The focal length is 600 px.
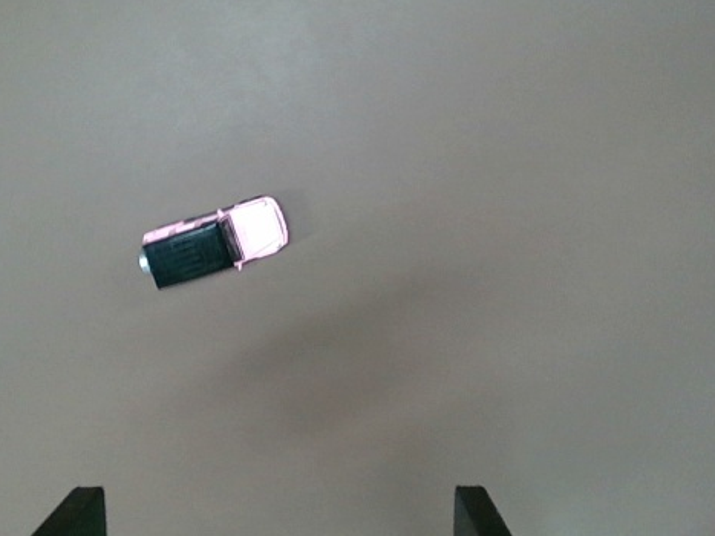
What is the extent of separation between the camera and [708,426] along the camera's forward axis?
64.0 cm

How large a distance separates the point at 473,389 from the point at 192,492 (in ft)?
1.009

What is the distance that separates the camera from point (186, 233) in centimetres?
49.9

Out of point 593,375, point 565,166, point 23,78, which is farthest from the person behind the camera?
point 593,375

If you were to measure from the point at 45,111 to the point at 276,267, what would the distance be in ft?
0.814

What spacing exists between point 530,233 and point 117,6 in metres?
0.424

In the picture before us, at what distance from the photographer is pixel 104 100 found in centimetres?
51.0

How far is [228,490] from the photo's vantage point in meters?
0.603

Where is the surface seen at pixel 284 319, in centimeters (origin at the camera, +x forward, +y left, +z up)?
(57.1, 7.2, -5.0)

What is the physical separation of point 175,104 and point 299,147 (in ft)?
0.381

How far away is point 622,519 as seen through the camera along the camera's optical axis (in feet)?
2.160

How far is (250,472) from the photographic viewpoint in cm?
60.1

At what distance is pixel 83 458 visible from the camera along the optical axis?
579mm

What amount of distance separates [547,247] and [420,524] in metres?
0.319

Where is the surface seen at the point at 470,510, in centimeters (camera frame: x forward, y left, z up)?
(14.0, -2.6, -5.7)

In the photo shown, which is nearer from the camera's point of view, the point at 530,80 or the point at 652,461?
the point at 530,80

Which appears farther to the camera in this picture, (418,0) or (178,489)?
(178,489)

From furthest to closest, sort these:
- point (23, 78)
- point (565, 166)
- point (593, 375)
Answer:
point (593, 375), point (565, 166), point (23, 78)

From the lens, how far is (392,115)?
539 millimetres

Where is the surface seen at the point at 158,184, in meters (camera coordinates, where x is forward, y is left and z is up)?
(0.531, 0.182, 0.076)

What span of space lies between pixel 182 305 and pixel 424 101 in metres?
0.293

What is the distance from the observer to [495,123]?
0.550m

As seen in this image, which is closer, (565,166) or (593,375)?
(565,166)
